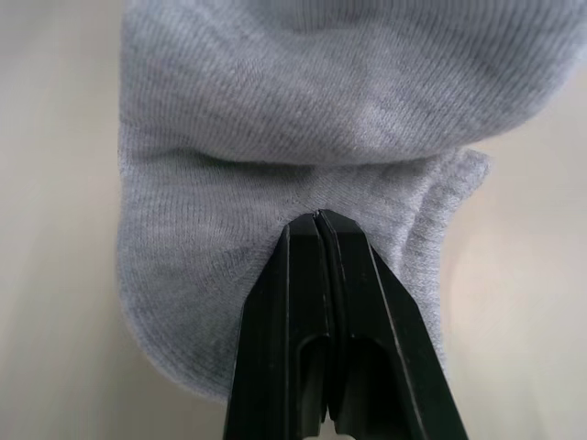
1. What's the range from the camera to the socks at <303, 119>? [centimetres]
7.1 cm
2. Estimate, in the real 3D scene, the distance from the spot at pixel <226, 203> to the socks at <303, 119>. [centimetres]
3.2 cm
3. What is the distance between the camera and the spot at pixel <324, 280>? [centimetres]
6.6 cm
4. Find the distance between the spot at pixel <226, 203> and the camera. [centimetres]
9.1 cm
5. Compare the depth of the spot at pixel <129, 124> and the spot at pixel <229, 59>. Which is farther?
the spot at pixel <129, 124>
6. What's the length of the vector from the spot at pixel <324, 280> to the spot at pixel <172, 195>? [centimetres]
4.6 cm
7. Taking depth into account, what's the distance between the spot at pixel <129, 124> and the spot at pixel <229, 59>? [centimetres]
3.9 cm
